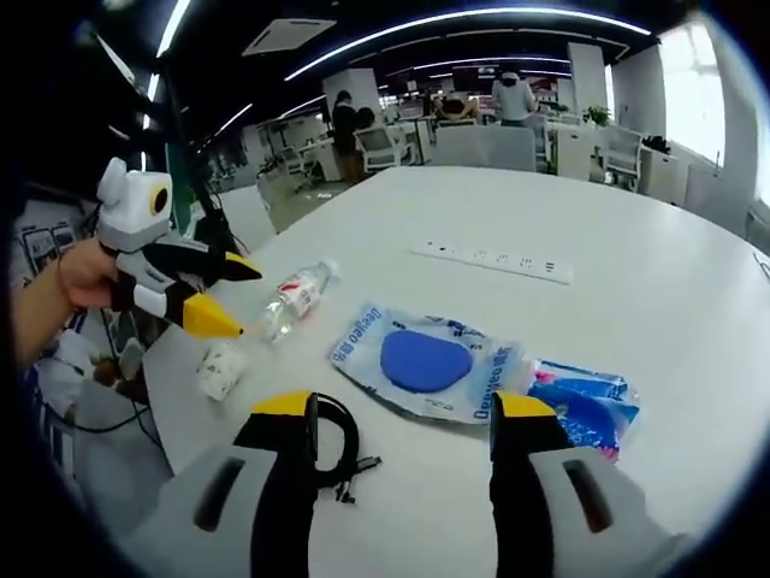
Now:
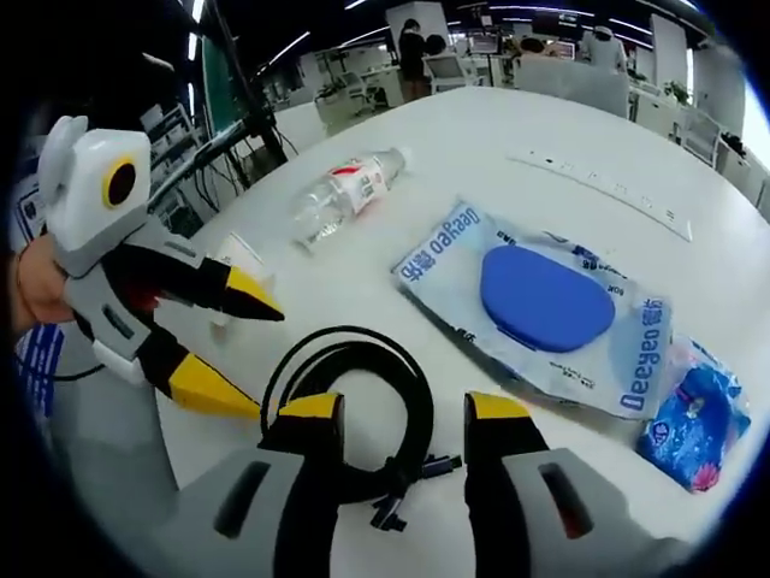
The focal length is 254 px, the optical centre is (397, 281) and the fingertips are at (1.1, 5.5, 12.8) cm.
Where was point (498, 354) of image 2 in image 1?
[392, 398]
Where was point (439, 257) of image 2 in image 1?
[356, 344]
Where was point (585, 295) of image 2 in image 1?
[450, 354]
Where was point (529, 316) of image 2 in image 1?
[412, 373]
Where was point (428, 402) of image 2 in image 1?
[355, 430]
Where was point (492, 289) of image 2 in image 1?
[388, 361]
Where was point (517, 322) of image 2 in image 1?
[404, 378]
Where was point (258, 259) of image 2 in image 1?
[238, 352]
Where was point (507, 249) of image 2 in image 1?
[398, 333]
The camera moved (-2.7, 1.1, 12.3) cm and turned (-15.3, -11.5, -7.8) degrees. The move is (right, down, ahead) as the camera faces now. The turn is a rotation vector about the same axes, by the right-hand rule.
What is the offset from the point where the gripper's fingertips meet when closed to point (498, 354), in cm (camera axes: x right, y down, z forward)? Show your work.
Match in image 1: (392, 398)
Lens distortion: too large to triangulate
Depth ≈ 13.5 cm
Right of the camera ≈ 5.9 cm
Down from the camera ≈ 4.3 cm
Offset = (right, down, depth) - fingertips = (5.9, 4.3, 13.5) - (1.1, 5.5, 12.8) = (4.8, -1.2, 0.7) cm
Between the fingers? maybe
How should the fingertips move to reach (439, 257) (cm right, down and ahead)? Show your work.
Match in image 1: (356, 344)
Lens distortion: too large to triangulate
Depth ≈ 19.8 cm
Right of the camera = (x - centre x) × depth / focal length = (439 - 397) × 19.8 / 254 = 3.3 cm
Down from the camera = (y - centre y) × depth / focal length = (257 - 281) × 19.8 / 254 = -1.9 cm
Offset = (right, down, depth) - fingertips = (3.3, -1.9, 19.8) - (1.1, 5.5, 12.8) = (2.2, -7.4, 7.0) cm
Between the fingers? no
